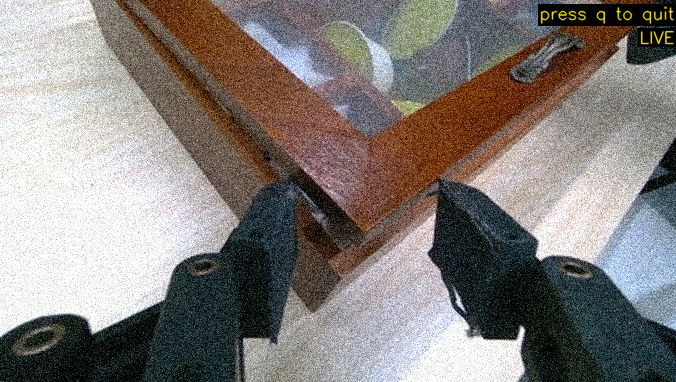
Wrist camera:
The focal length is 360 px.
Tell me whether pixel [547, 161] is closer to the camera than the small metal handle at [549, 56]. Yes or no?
no
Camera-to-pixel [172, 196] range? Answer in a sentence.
The distance from the camera to pixel [172, 196] is 16.4 cm.
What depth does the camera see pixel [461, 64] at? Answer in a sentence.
Pixel [461, 64] is at a depth of 18.7 cm.
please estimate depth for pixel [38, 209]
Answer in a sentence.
From where the picture was taken, pixel [38, 209] is about 14.7 cm away.
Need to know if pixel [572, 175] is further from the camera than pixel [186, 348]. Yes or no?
yes
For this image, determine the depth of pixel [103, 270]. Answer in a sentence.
Relative to the camera, pixel [103, 270] sits at a depth of 14.1 cm.
